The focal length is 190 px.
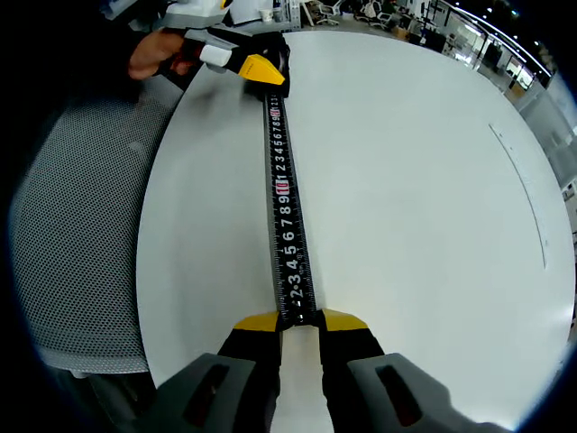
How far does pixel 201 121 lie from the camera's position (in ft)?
0.678

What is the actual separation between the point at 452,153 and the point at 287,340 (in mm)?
266

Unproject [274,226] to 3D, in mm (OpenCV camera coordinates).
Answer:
(-15, 3, 130)

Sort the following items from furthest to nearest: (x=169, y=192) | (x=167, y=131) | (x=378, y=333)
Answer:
(x=167, y=131), (x=169, y=192), (x=378, y=333)

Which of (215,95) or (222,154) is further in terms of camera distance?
(215,95)

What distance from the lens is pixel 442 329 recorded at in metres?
0.107

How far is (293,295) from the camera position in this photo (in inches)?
4.37

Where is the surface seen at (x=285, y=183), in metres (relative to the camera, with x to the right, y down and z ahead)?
(-0.008, -0.029, 0.143)

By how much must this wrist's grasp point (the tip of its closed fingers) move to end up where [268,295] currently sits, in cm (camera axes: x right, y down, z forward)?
(-2.4, -0.8, 0.5)

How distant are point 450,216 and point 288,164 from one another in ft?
0.529

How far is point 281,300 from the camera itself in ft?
0.358

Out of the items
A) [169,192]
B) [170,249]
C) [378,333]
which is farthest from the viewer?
[169,192]

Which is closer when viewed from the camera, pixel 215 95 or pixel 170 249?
pixel 170 249

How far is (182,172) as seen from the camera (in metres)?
0.177

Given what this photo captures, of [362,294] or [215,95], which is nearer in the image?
[362,294]

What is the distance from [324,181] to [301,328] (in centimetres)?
11.8

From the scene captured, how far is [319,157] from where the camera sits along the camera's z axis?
0.169 meters

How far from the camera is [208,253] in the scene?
144mm

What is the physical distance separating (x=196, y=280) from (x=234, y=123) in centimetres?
17.6

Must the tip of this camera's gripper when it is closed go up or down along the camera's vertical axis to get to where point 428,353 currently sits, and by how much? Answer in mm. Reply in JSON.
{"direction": "down", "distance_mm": 48}

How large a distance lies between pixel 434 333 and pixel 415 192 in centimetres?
12.8

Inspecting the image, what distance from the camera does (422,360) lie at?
0.100 metres

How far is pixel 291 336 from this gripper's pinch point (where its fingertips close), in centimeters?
2.2

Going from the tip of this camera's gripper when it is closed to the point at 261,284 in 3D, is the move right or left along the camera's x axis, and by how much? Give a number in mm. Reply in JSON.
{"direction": "left", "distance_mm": 30}

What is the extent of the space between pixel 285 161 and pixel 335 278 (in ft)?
0.330

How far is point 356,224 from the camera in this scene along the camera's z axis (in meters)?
0.145

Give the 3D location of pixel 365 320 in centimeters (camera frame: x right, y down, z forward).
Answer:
(5.0, 7.2, 11.9)
